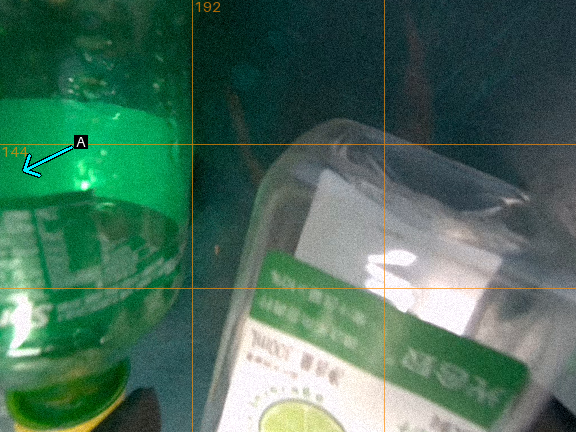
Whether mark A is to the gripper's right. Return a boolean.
false
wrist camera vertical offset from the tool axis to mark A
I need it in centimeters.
To line the gripper up with mark A in its own frame, it must move 6.0 cm up.
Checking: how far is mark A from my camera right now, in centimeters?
Looking through the camera, mark A is about 6.7 cm away.
